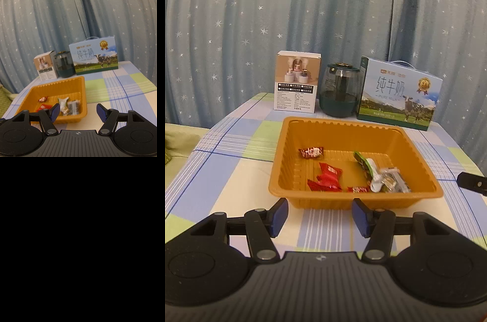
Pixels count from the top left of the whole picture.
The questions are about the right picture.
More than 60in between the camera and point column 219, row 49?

no

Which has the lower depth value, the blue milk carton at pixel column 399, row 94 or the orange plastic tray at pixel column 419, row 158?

the orange plastic tray

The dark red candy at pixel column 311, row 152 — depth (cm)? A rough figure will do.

approximately 38cm

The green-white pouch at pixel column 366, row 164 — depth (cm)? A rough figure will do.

approximately 35cm

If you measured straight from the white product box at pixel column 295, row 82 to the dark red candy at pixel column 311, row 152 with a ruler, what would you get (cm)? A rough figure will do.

approximately 27cm

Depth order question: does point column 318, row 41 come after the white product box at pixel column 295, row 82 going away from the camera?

yes

